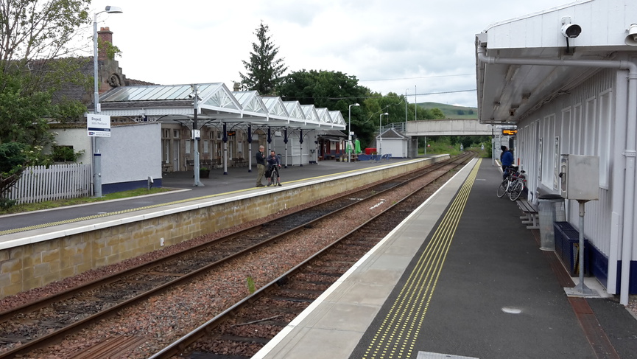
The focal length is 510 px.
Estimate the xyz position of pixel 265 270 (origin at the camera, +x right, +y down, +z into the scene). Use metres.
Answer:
(-0.97, 1.66, 9.30)

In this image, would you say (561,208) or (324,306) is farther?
(561,208)

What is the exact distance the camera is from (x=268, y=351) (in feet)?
16.0

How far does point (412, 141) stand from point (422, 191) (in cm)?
4948

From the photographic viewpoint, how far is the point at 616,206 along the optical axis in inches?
256

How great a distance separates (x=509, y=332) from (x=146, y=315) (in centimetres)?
455

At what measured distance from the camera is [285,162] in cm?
3969

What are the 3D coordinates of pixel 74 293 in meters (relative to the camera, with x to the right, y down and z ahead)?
(-3.68, 1.72, 7.68)

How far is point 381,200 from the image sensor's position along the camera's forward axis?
20.8 meters

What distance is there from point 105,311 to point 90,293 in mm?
1528

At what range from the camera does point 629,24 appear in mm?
6301

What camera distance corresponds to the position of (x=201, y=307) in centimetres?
707

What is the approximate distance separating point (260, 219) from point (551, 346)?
11.7 m

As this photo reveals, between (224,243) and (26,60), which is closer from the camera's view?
(224,243)

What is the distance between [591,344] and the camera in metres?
5.13

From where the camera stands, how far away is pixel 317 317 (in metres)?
5.87

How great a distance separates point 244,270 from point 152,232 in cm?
290

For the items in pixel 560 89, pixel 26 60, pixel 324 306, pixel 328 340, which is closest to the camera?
pixel 328 340

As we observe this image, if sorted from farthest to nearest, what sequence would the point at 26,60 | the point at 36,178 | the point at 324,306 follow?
1. the point at 26,60
2. the point at 36,178
3. the point at 324,306

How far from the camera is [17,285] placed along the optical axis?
781 centimetres

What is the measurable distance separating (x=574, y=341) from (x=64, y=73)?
68.5 ft

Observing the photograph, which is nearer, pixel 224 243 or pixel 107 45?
pixel 224 243

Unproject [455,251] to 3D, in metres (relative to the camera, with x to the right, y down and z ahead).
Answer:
(2.60, 1.37, 9.66)
